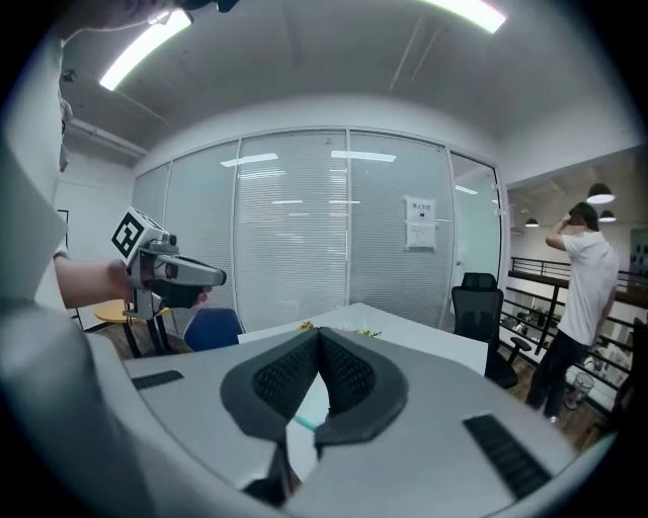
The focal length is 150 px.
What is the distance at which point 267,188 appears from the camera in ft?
4.42

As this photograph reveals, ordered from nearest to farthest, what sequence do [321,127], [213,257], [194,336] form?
[194,336], [321,127], [213,257]

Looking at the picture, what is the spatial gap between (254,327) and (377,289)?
1.30 metres

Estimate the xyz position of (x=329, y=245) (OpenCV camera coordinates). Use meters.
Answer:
(0.062, -0.086, 1.355)

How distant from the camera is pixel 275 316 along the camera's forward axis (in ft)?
4.66

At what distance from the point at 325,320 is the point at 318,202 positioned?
0.98m

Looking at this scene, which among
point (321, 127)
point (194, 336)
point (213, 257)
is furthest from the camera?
point (213, 257)

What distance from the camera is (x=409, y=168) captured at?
1.27 m

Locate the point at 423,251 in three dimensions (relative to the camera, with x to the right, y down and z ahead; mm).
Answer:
(979, -35, 1327)

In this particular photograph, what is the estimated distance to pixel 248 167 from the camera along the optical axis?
1340mm

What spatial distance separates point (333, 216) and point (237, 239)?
95.4 centimetres

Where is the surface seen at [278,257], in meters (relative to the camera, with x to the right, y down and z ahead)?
(-0.401, 0.023, 1.381)

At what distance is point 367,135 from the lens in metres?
1.27

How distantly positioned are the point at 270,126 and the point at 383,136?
1.18 m

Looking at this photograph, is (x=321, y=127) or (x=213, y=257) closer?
(x=321, y=127)

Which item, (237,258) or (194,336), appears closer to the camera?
(194,336)

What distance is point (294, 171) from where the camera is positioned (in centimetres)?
132.5

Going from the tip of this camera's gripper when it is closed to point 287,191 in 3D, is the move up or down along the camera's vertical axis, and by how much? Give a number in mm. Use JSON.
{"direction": "up", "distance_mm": 639}

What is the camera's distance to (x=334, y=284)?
1.37 meters

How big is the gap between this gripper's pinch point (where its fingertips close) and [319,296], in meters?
1.32

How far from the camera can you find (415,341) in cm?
71.1

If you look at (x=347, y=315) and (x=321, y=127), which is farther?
(x=321, y=127)

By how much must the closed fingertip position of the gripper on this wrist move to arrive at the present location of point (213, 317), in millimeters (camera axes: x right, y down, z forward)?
(-764, 386, 798)

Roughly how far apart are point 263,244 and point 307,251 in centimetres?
41.8

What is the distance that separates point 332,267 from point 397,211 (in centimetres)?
79.4

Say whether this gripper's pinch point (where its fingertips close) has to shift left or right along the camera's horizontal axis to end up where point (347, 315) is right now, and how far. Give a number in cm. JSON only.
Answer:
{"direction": "right", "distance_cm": 19.7}

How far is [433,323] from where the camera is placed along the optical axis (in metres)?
1.38
